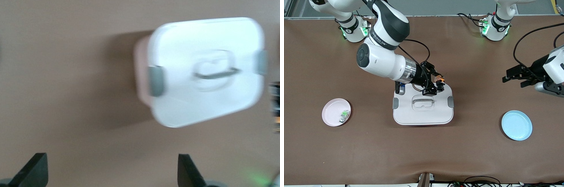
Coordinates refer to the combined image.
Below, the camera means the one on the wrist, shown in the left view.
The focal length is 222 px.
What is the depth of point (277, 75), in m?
0.85
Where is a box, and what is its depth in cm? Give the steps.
Pixel: (202, 71)
Endpoints: (196, 20), (205, 120)
Size in pixels = √((205 - 196)² + (120 - 20)²) = 100 px
True size ≈ 24.1 cm
Distance from the camera = focal length · true size / size in pixels = 222 · 24.1 / 100 = 53.5 cm
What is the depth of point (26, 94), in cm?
52.8
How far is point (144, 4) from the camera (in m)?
0.60
